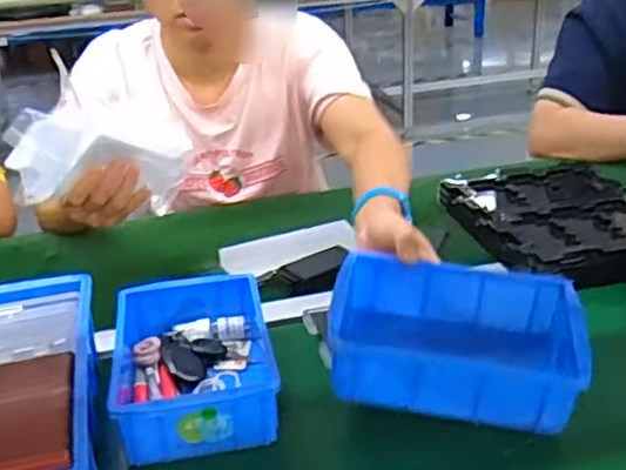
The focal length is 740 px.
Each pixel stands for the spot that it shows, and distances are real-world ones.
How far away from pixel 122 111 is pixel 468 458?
0.708 m

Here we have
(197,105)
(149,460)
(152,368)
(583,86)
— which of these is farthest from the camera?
(583,86)

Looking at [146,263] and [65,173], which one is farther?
[146,263]

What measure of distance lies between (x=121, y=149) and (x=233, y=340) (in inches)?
9.22

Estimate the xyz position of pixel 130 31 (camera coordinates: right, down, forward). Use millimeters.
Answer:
(-283, -317, 1152)

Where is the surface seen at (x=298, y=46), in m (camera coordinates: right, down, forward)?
(-0.021, -0.276, 1.090)

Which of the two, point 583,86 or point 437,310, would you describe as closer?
point 437,310

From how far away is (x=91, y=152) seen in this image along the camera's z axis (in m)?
0.762

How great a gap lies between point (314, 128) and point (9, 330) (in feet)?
1.860

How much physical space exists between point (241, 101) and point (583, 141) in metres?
0.566

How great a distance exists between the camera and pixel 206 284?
0.756 m

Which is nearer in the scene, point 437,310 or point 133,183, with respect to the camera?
point 437,310

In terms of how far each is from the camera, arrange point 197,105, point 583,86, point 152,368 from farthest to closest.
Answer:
point 583,86 → point 197,105 → point 152,368

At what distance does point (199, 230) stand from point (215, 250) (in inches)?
4.35

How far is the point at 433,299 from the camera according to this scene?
2.274 ft

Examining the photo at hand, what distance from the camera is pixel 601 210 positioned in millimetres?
948

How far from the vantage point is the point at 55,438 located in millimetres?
527

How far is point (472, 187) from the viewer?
1051 mm

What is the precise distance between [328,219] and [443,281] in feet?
1.090

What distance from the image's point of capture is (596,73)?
4.303 ft

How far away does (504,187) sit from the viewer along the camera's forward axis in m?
1.044

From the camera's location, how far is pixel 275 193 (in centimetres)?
115.5

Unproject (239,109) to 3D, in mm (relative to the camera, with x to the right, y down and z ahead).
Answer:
(-113, -192, 1137)
